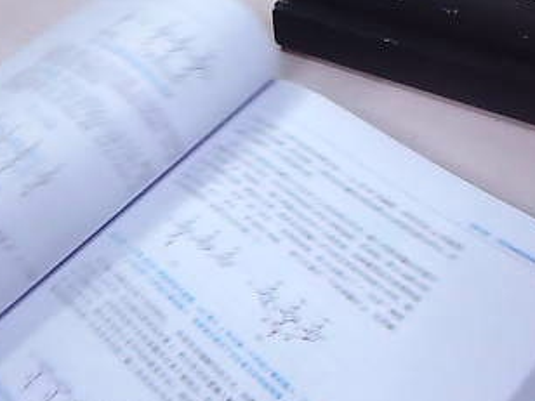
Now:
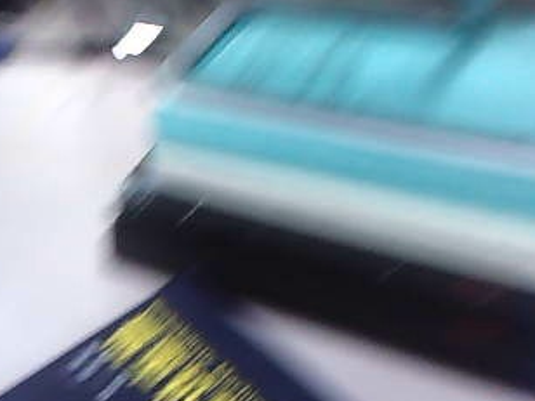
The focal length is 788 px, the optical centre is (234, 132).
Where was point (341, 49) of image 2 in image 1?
out of view
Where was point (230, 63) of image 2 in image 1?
out of view
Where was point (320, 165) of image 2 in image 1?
out of view
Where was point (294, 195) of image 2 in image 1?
out of view
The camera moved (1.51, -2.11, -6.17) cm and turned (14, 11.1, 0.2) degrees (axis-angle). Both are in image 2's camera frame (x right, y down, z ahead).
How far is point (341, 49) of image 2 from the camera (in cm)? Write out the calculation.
Match in image 1: out of view, so can't triangulate
Depth by eye: about 51.7 cm
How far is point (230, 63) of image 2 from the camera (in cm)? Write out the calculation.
Match in image 1: out of view, so can't triangulate
Depth by eye: about 51.6 cm
